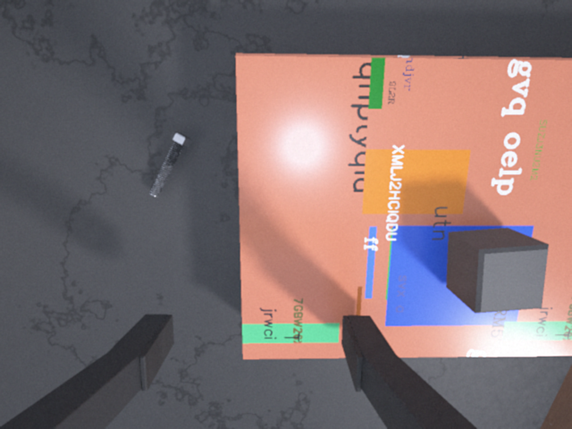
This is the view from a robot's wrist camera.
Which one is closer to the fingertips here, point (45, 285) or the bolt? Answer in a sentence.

It would be the bolt.

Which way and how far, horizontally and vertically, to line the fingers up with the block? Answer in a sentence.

Move 0.084 m right and 0.033 m up.

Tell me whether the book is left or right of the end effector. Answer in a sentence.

I'd say right.

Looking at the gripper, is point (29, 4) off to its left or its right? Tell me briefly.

Left!

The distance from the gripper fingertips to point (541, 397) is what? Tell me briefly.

Something like 0.172 m.

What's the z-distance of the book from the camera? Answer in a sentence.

That's 0.137 m.

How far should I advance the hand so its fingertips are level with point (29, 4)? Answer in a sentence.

That'd be 0.024 m.

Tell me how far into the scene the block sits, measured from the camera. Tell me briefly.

0.119 m or so.

